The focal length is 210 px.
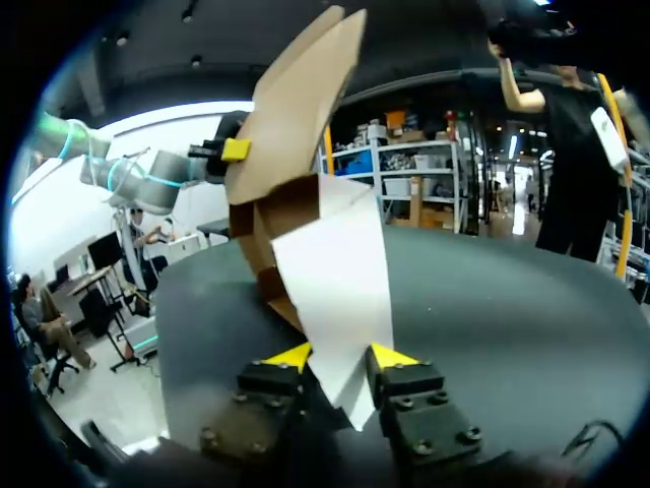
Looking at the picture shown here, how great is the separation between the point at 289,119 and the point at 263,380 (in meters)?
0.154

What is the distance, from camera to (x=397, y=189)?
2747mm

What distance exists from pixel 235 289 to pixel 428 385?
356 mm

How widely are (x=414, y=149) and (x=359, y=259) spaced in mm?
2977

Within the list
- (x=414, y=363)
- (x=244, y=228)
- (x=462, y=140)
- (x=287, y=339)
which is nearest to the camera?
(x=414, y=363)

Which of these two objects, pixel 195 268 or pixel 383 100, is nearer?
pixel 195 268

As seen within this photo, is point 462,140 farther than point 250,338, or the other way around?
point 462,140

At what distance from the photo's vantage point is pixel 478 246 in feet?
1.389

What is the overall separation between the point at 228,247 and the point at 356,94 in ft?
11.630

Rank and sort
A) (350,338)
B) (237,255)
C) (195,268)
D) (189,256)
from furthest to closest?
(189,256) > (237,255) > (195,268) > (350,338)

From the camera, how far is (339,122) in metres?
3.384

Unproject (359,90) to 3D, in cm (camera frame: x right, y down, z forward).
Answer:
(32.6, -281.3, 269.2)

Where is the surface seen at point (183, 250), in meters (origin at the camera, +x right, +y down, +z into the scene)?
(-1.975, -0.129, 2.166)

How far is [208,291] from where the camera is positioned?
0.345 meters

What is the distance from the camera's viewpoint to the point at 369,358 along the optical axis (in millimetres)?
110

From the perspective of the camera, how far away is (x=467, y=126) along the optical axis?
190.1 centimetres

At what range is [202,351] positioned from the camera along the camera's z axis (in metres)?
0.192

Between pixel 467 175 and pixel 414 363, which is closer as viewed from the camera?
pixel 414 363

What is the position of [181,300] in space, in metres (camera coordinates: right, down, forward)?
(-0.298, 0.075, 0.315)

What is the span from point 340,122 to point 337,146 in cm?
51.2

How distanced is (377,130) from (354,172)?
801mm

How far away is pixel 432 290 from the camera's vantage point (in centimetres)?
27.5

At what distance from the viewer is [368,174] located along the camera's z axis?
9.695 ft
